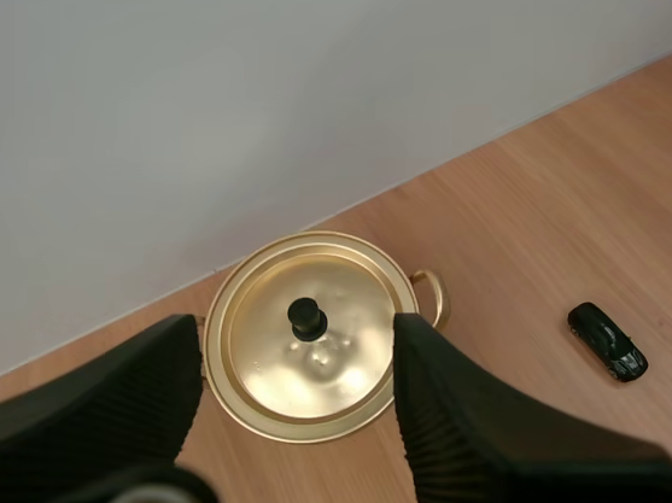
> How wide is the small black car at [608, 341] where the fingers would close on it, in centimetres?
3
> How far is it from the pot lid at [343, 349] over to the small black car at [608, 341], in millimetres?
216
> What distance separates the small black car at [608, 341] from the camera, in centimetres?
38
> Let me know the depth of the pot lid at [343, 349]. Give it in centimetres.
35
